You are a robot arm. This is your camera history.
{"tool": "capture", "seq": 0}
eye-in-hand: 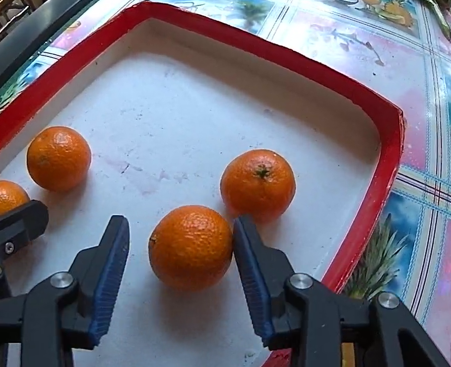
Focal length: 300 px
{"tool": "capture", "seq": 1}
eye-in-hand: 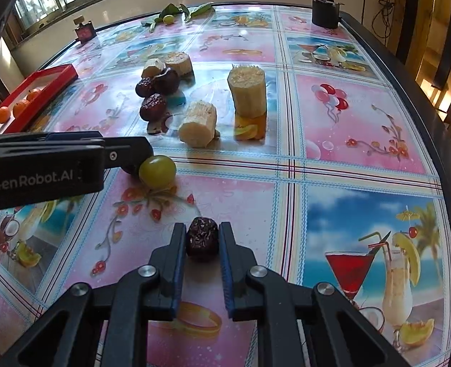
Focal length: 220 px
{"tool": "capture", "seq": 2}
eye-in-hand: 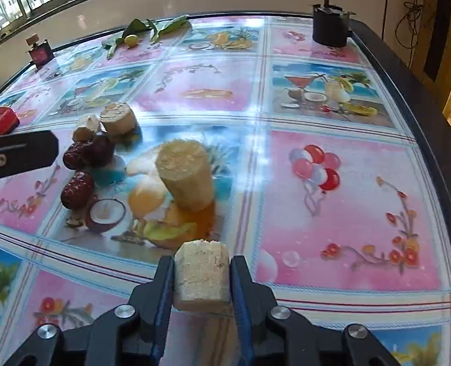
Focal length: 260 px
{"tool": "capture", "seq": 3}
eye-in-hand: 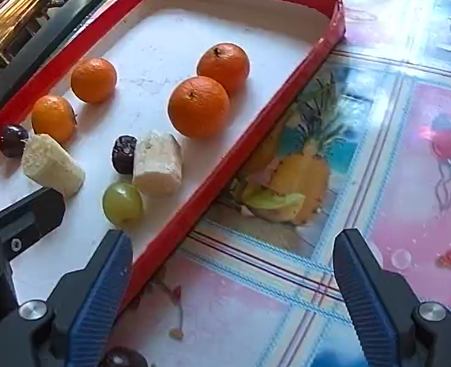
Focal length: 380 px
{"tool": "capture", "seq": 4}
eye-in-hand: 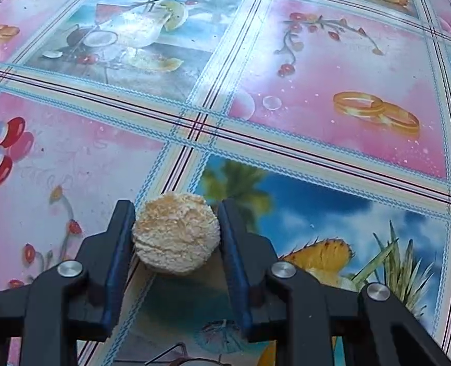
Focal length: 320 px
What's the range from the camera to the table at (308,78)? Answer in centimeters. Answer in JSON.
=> {"value_cm": 16.2}
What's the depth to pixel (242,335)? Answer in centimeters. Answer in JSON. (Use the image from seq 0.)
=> {"value_cm": 12.2}
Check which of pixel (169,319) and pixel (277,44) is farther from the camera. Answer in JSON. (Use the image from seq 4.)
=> {"value": "pixel (277,44)"}
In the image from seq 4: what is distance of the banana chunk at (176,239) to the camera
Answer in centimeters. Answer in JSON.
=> {"value_cm": 10.1}
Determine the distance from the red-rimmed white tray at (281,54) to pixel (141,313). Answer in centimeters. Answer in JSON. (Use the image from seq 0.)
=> {"value_cm": 15.4}
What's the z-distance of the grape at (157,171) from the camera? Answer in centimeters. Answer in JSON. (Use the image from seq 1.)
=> {"value_cm": 13.2}
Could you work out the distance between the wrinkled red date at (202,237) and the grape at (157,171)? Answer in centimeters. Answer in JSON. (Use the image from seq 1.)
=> {"value_cm": 5.0}
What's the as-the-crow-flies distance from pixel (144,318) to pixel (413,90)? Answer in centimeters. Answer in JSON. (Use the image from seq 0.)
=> {"value_cm": 22.3}
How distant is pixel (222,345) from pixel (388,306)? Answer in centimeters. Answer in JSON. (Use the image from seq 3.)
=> {"value_cm": 10.3}
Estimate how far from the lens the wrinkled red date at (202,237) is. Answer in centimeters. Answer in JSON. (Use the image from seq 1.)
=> {"value_cm": 11.2}
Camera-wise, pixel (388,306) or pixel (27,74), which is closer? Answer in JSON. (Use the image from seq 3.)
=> {"value": "pixel (388,306)"}
